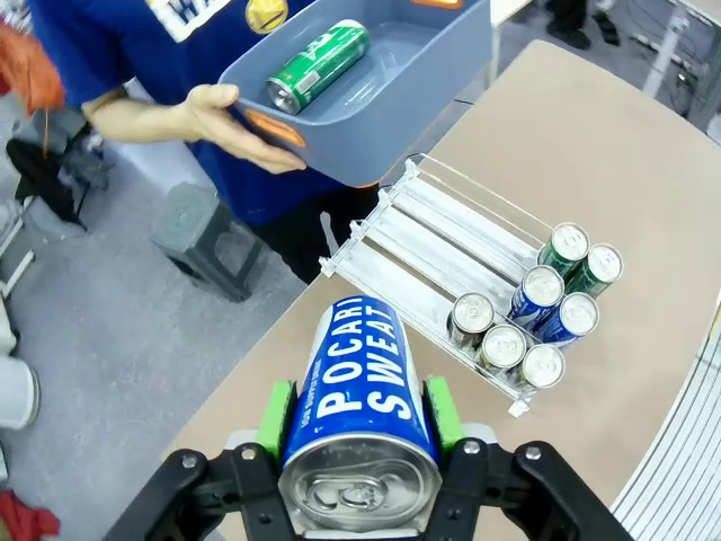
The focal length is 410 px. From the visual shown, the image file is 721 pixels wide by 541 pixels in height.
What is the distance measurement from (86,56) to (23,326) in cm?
226.7

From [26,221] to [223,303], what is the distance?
1.891 m

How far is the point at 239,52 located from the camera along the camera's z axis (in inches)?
18.32

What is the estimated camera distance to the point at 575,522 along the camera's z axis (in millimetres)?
80

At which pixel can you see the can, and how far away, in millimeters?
(357, 396), 131 millimeters

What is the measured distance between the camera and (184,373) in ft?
5.140

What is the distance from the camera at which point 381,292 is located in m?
0.625

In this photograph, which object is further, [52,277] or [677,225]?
[52,277]

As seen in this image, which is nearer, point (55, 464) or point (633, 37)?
point (55, 464)

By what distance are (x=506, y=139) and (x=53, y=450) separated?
2.291 meters

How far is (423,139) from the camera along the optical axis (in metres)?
1.835

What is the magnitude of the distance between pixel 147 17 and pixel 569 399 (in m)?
0.758

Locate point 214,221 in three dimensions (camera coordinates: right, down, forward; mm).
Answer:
(-516, -183, 1352)

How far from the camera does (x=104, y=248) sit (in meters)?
1.887

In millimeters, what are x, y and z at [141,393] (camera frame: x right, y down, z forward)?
(-969, 528, 1549)

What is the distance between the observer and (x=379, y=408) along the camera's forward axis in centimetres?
12.5

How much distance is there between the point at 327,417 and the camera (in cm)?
12.3

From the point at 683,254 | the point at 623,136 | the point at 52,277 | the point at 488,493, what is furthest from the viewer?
the point at 52,277
